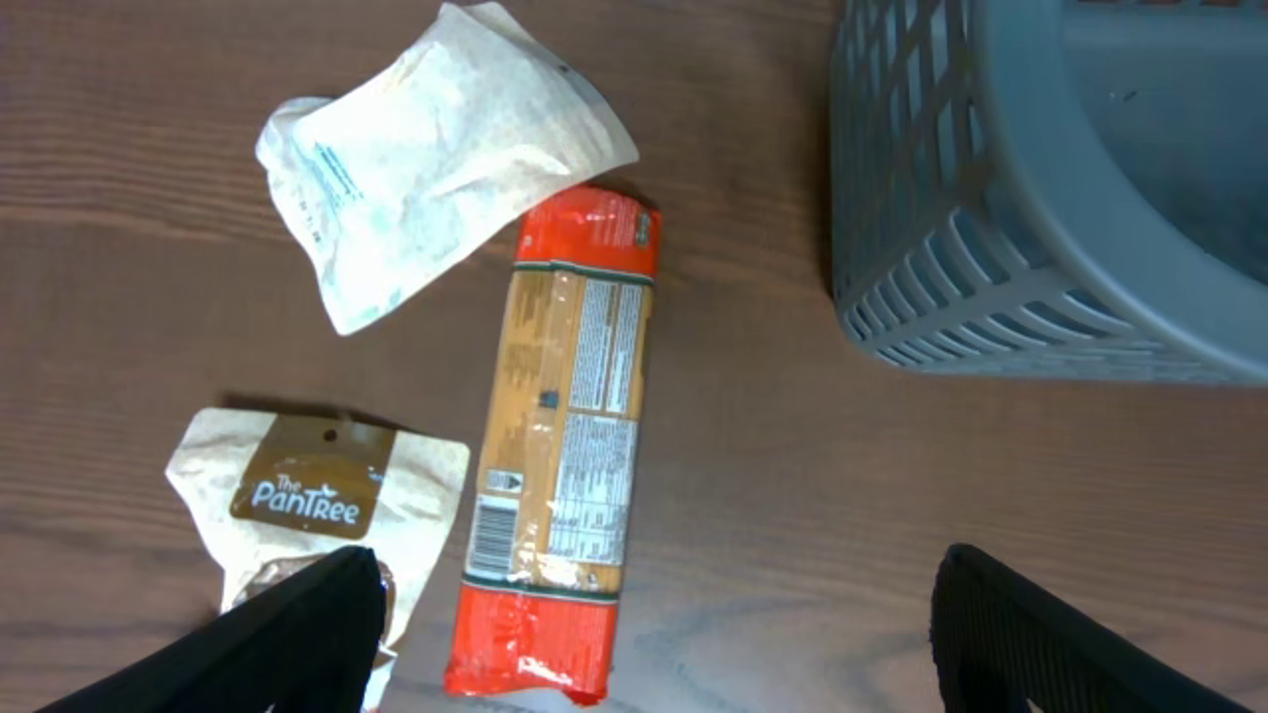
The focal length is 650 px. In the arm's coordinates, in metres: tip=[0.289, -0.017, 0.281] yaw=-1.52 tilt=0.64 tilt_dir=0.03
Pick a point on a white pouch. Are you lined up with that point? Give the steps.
White pouch: pixel (407, 165)
Spot straight below the gripper: (626, 506)
Error right in the picture ~ -0.131 m
Error up in the picture ~ 0.193 m
Picture right, in the arm's axes = (cos(yaw), sin(yaw)) = (cos(-1.52), sin(-1.52)) = (0.051, -0.999)
Picture up, in the arm's axes = (-sin(yaw), cos(yaw)) = (0.999, 0.051)
Move = error right * picture right + error up * picture up = -0.131 * (0.051, -0.999) + 0.193 * (0.999, 0.051) = (0.186, 0.141) m
New position = tip + move = (0.289, -0.017) + (0.186, 0.141) = (0.475, 0.124) m
Distance to move = sqrt(0.186**2 + 0.141**2) = 0.233 m
Lined up (within 0.02 m)? 0.233 >= 0.02, so no
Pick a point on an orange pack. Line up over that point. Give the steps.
Orange pack: pixel (535, 632)
Spot straight below the gripper: (626, 506)
Error right in the picture ~ -0.046 m
Error up in the picture ~ -0.067 m
Picture right, in the arm's axes = (cos(yaw), sin(yaw)) = (cos(-1.52), sin(-1.52)) = (0.051, -0.999)
Picture up, in the arm's axes = (-sin(yaw), cos(yaw)) = (0.999, 0.051)
Move = error right * picture right + error up * picture up = -0.046 * (0.051, -0.999) + (-0.067) * (0.999, 0.051) = (-0.069, 0.043) m
New position = tip + move = (0.289, -0.017) + (-0.069, 0.043) = (0.220, 0.026) m
Distance to move = sqrt((-0.069)**2 + 0.043**2) = 0.081 m
Lined up already (within 0.02 m)? 0.081 >= 0.02, so no
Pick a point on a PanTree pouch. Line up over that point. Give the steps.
PanTree pouch: pixel (298, 486)
Spot straight below the gripper: (626, 506)
Error right in the picture ~ -0.178 m
Error up in the picture ~ 0.008 m
Picture right, in the arm's axes = (cos(yaw), sin(yaw)) = (cos(-1.52), sin(-1.52)) = (0.051, -0.999)
Picture up, in the arm's axes = (-sin(yaw), cos(yaw)) = (0.999, 0.051)
Move = error right * picture right + error up * picture up = -0.178 * (0.051, -0.999) + 0.008 * (0.999, 0.051) = (-0.001, 0.178) m
New position = tip + move = (0.289, -0.017) + (-0.001, 0.178) = (0.288, 0.161) m
Distance to move = sqrt((-0.001)**2 + 0.178**2) = 0.178 m
Lined up already (within 0.02 m)? 0.178 >= 0.02, so no
